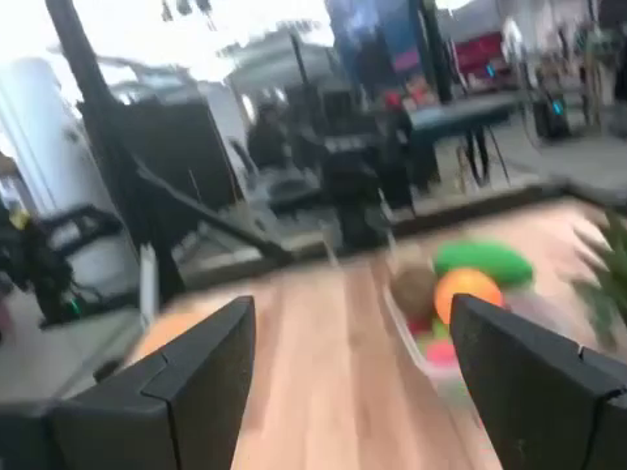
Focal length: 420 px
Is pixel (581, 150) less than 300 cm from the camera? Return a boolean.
False
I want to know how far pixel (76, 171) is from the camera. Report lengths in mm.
Around 4157 mm.
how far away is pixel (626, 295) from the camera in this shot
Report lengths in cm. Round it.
Around 30 cm.
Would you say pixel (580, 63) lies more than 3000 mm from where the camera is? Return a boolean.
True
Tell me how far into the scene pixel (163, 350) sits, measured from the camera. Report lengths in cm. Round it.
Around 7 cm.
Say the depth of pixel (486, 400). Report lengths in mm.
Around 88 mm.
